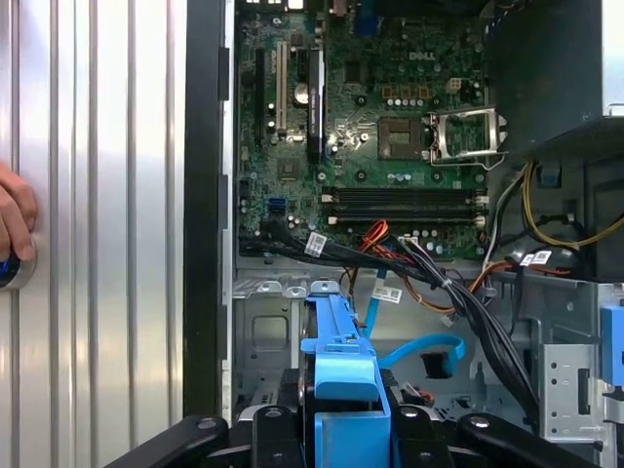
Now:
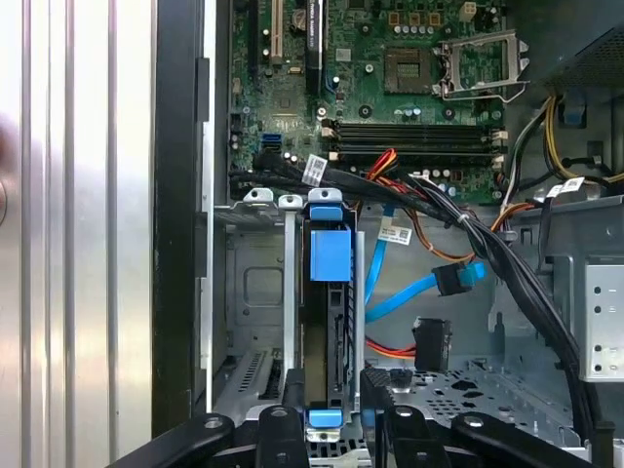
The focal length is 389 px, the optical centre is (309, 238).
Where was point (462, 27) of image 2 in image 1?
[449, 98]
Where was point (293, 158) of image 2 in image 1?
[296, 220]
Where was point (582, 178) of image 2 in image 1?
[550, 251]
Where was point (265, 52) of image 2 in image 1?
[271, 123]
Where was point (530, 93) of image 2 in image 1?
[510, 160]
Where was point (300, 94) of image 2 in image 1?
[302, 160]
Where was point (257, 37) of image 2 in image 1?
[263, 109]
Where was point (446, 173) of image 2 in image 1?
[433, 233]
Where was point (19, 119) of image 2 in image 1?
[47, 181]
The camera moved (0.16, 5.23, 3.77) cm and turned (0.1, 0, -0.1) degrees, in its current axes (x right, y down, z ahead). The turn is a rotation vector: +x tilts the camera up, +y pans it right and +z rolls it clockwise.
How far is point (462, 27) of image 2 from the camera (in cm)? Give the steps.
Same point in image 1: (449, 98)
Lens distortion: small
With the camera's turn undone = (449, 98) rotated by (-0.1, 0, 0.1) degrees = (449, 99)
Disparity in y = 99 - 27 = 72 px
Pixels from centre = 99 - 238 = -139 px
Depth = (focal length * move down - pixels from centre * move ahead) / disparity = (389 * 5.23 - (-139) * 3.77) / 72 = (2034.47 - (-524.03)) / 72 = 2558.5 / 72 = 35.5 cm
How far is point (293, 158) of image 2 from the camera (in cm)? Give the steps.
Same point in image 1: (296, 220)
Lens distortion: small
With the camera's turn undone = (296, 220) rotated by (-0.1, 0, 0.1) degrees = (296, 221)
Disparity in y = 221 - 158 = 63 px
Pixels from centre = 221 - 238 = -17 px
Depth = (focal length * move down - pixels from centre * move ahead) / disparity = (389 * 5.23 - (-17) * 3.77) / 63 = (2034.47 - (-64.09)) / 63 = 2098.56 / 63 = 33.3 cm
